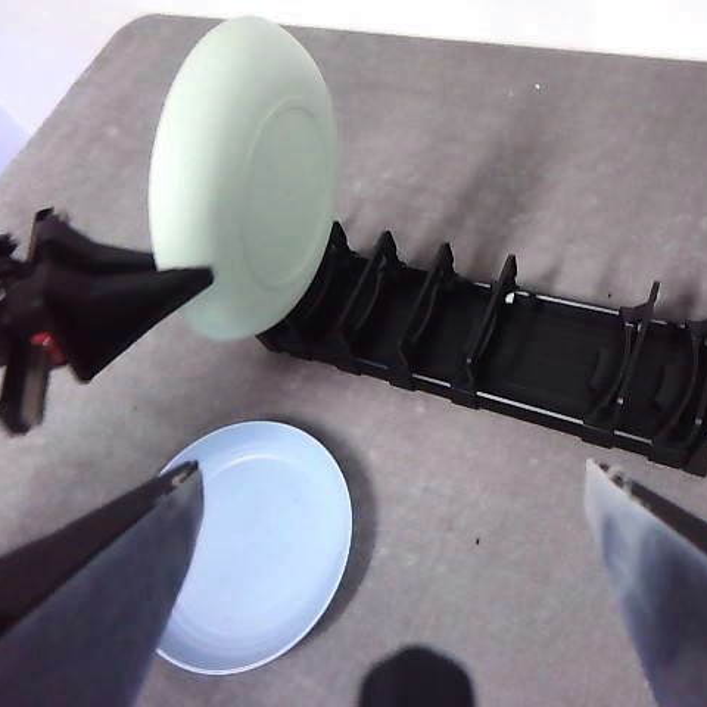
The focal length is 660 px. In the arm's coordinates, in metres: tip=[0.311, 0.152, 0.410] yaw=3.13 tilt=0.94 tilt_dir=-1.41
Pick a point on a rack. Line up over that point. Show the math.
Rack: at (626, 379)
Spot straight below the gripper: (533, 682)
Error right in the picture ~ 0.089 m
Error up in the picture ~ 0.188 m
Picture right, in the arm's axes = (cos(yaw), sin(yaw)) = (cos(3.13), sin(3.13)) = (-1.000, 0.012)
Picture up, in the arm's axes = (-sin(yaw), cos(yaw)) = (-0.012, -1.000)
Move = error right * picture right + error up * picture up = 0.089 * (-1.000, 0.012) + 0.188 * (-0.012, -1.000) = (-0.091, -0.187) m
Target = tip + move = (0.311, 0.152) + (-0.091, -0.187) = (0.220, -0.035) m
Length of the move = sqrt((-0.091)**2 + (-0.187)**2) = 0.208 m
Lined up to begin with (within 0.02 m)? 0.208 >= 0.02, so no
